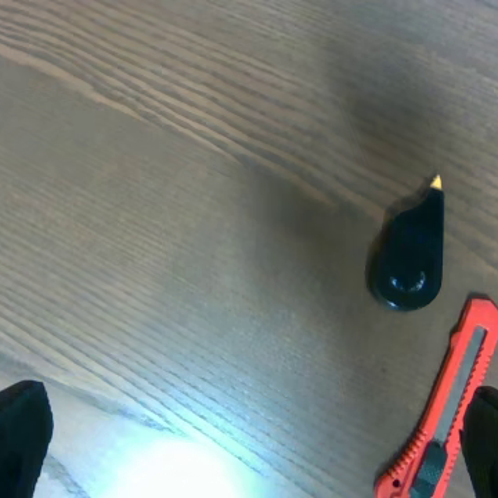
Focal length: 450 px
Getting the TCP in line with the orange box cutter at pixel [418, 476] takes 10.2 centimeters to the right and 17.2 centimeters down.
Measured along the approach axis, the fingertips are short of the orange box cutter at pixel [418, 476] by 11.4 centimeters.
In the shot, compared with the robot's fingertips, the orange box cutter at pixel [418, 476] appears lower.
